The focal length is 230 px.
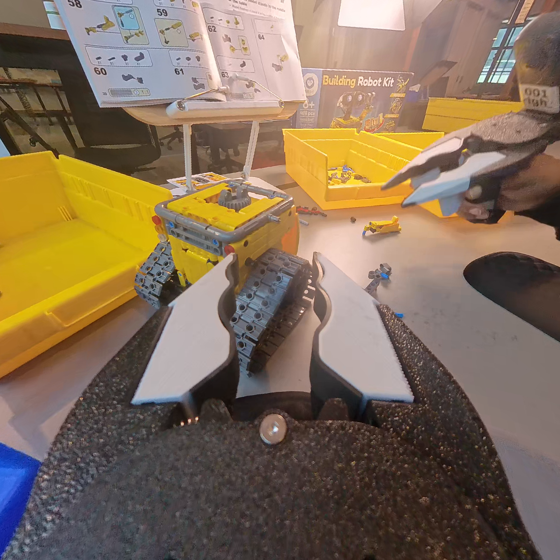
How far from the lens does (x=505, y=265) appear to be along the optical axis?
12.14 inches

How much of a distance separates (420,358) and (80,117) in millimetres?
2513

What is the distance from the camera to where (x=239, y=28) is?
384 mm

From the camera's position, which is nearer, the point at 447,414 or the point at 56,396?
the point at 447,414

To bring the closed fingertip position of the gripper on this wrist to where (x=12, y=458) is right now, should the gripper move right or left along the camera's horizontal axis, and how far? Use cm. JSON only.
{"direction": "left", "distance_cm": 12.0}

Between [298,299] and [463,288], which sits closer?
[298,299]

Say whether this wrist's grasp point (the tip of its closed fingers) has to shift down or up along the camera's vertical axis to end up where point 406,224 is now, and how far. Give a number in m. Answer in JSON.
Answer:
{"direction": "up", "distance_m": 0.088}

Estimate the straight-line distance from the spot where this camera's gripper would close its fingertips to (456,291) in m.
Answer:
0.268

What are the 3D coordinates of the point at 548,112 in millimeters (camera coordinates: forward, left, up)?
(240, -274, 171)

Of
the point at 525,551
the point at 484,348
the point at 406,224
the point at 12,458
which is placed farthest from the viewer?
the point at 406,224

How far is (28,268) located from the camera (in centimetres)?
29.9

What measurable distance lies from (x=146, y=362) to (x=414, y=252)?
1.282 feet

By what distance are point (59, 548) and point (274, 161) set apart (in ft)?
2.761

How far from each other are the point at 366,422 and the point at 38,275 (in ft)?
1.295

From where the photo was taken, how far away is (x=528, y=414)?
7.33 inches

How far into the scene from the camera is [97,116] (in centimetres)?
172.0

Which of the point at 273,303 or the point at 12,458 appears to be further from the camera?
the point at 273,303

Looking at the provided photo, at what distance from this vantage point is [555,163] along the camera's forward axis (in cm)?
25.3

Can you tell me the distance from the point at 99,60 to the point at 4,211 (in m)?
0.249

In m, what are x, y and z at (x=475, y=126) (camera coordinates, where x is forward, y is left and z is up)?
(0.278, -0.231, 0.182)

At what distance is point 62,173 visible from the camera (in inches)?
14.20

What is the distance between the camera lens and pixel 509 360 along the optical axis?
0.223m

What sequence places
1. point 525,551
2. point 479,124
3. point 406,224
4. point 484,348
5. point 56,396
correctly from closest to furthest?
point 525,551, point 56,396, point 484,348, point 479,124, point 406,224

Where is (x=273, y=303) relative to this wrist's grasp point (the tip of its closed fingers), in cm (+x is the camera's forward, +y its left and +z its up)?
(3.7, 0.5, -3.3)

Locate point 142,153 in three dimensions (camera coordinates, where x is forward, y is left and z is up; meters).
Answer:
(1.815, 1.065, 0.979)

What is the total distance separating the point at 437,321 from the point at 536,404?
0.095 m

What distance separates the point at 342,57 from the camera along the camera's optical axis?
1.986ft
